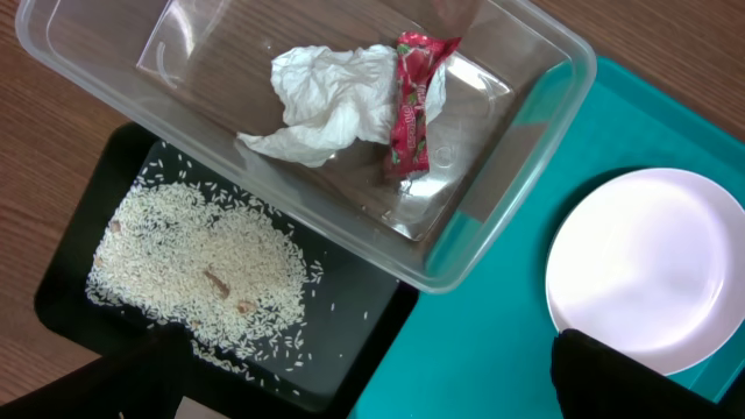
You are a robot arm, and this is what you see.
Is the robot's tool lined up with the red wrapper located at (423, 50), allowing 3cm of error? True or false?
False.

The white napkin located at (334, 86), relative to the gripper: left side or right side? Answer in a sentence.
To reach the white napkin located at (334, 86), the hand has to go left.

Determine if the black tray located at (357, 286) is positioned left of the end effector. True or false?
True.

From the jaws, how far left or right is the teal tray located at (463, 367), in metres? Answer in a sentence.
The left/right displacement of the teal tray located at (463, 367) relative to the tool tip is 0.084m to the right.

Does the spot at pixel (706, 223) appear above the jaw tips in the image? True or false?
True.

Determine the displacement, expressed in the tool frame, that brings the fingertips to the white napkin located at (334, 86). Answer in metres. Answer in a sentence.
In the end effector's frame, the offset from the fingertips to the white napkin located at (334, 86) is 0.029m to the left, 0.032m up and 0.221m forward.

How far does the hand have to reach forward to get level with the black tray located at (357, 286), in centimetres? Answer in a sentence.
Along the gripper's pointing direction, the black tray located at (357, 286) lies ahead of the fingertips by 20.6cm.

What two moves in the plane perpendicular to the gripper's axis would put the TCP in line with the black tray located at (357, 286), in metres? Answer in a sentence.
In the gripper's own frame, pointing the fingers straight at the black tray located at (357, 286) calls for a shift of 0.015m to the left and 0.140m down.

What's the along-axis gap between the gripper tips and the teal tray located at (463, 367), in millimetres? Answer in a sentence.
Measured along the approach axis, the fingertips are short of the teal tray located at (463, 367) by 182mm.

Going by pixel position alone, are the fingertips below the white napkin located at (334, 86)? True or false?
True.

